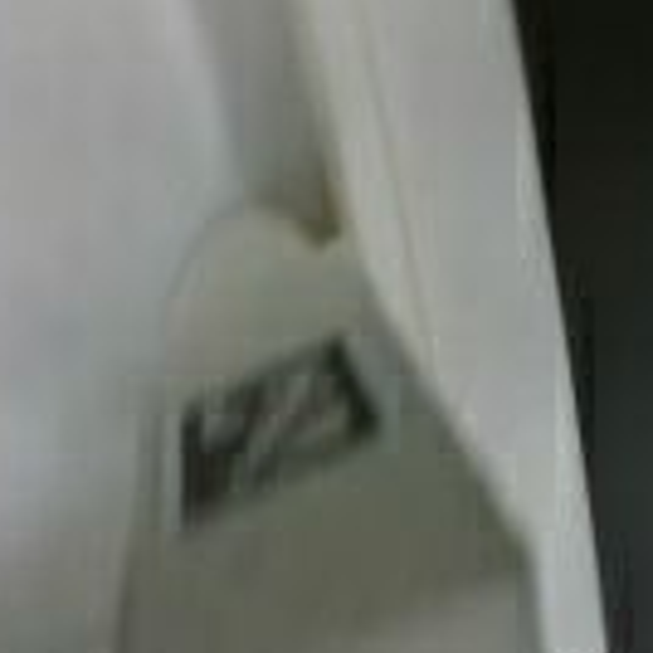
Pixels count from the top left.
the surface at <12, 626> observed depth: 0.138 metres.
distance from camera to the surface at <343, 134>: 0.112 metres.
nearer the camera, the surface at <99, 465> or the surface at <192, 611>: The surface at <192, 611>.
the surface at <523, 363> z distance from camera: 0.123 metres.
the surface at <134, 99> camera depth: 0.129 metres.
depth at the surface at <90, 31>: 0.126 metres.
